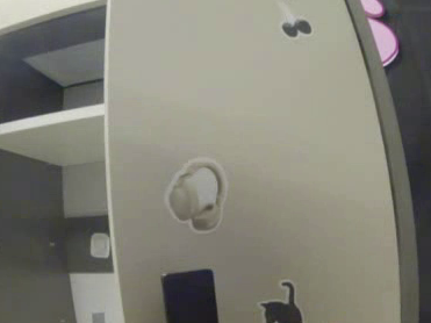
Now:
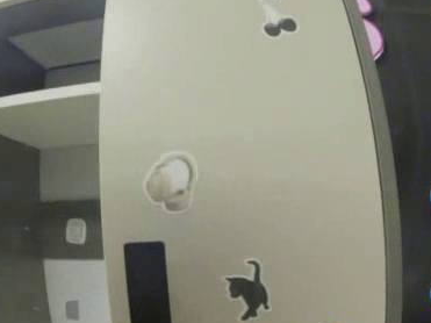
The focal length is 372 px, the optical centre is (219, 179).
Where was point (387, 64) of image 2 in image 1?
[402, 65]
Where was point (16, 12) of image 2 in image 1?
[28, 34]
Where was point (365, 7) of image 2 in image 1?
[376, 9]
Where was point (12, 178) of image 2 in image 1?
[35, 196]
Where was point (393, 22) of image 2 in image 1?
[406, 22]
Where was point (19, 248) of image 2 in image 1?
[44, 264]
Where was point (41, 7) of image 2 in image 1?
[51, 29]
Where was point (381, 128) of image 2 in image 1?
[393, 137]
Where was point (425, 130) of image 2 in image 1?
out of view
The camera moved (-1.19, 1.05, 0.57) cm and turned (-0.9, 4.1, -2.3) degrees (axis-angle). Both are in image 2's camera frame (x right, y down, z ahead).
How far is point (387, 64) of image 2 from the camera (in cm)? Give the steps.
Same point in image 1: (402, 65)
Lens distortion: too large to triangulate
Depth by eye ≈ 74.2 cm
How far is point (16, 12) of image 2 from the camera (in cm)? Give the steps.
Same point in image 1: (28, 34)
Lens distortion: too large to triangulate
Depth by eye ≈ 40.1 cm
